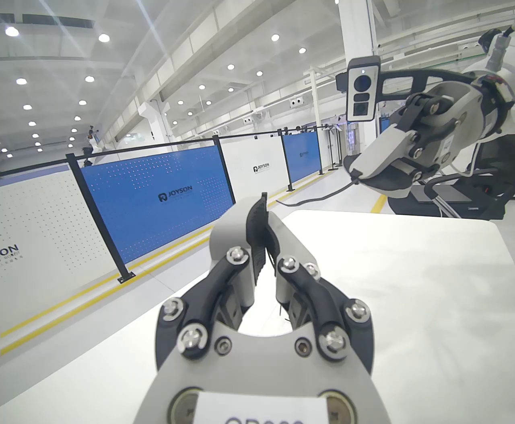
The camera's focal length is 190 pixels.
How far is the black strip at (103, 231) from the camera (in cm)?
164.0
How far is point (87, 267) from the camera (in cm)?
161.7
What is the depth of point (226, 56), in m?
4.409
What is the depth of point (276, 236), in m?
0.106
